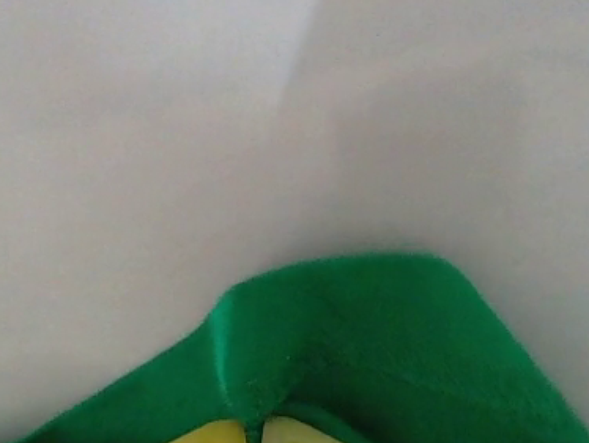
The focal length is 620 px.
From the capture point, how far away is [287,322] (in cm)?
10.0

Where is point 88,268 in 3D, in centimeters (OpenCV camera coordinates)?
(-3.7, 0.8, 10.9)

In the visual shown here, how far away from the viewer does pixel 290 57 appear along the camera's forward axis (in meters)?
0.099

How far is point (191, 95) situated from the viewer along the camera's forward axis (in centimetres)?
10.2

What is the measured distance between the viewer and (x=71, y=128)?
0.349ft

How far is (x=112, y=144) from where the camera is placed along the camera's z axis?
0.346 feet

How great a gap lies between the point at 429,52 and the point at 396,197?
2.2cm

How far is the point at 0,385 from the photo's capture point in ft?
0.376

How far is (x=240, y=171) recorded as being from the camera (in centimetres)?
10.2

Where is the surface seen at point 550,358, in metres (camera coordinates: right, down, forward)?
(0.039, 0.021, 0.097)

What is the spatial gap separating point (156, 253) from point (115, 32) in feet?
0.125

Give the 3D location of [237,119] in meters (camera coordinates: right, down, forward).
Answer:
(-0.009, -0.017, 0.101)

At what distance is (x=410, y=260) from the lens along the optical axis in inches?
3.88

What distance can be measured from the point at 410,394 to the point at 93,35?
7.9 centimetres

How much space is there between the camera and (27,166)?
10.9 centimetres

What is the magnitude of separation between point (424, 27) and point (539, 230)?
0.114ft

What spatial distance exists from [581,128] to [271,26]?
49 mm

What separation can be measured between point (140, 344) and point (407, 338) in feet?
0.152
